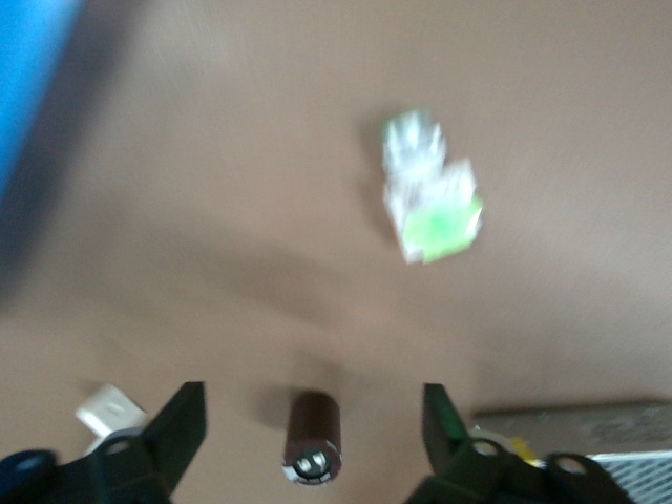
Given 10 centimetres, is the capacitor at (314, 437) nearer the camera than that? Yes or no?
No.
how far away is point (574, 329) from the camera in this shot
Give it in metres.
Estimated at 0.230 metres.
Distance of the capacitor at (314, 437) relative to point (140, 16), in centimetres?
Just about 21.6 centimetres.
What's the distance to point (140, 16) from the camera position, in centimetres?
Roughly 18.5 centimetres from the viewpoint.
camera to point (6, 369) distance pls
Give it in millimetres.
About 229 millimetres.
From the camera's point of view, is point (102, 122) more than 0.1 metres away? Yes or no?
Yes.
